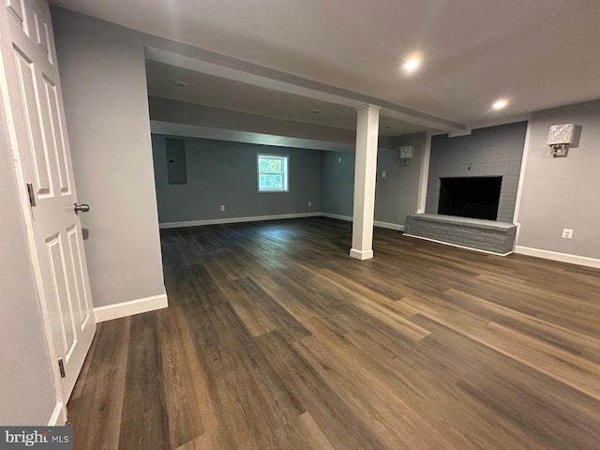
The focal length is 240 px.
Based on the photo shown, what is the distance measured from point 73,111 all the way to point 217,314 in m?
1.76

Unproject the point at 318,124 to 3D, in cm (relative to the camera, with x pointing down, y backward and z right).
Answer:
(-194, -453, 35)

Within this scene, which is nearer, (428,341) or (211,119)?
(428,341)

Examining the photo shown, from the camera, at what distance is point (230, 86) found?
2.72 metres

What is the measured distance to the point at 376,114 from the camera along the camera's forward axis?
3.14 metres

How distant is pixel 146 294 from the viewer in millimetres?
1960

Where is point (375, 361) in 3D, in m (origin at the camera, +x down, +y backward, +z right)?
(0.83, -1.43, 0.46)

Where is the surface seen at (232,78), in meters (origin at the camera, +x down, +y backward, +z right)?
(-1.46, -2.34, -0.68)

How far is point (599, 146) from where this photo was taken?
119 inches

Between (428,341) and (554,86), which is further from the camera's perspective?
(554,86)

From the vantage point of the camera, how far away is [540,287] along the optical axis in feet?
8.17

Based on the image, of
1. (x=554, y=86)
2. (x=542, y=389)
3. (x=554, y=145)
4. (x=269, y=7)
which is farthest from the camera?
(x=554, y=145)

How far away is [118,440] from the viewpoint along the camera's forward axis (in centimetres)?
96

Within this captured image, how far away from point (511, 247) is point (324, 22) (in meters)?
4.24

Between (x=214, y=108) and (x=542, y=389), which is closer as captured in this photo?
(x=542, y=389)

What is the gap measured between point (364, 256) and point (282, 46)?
2606 millimetres

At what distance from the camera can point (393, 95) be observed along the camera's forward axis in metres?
2.96

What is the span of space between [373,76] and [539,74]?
162 cm

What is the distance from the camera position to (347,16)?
1.59 metres

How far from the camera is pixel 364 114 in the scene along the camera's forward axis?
3133mm

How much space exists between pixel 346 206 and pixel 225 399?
612cm

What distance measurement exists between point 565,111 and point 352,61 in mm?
3380

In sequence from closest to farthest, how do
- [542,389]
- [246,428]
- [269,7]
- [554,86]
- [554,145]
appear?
[246,428], [542,389], [269,7], [554,86], [554,145]
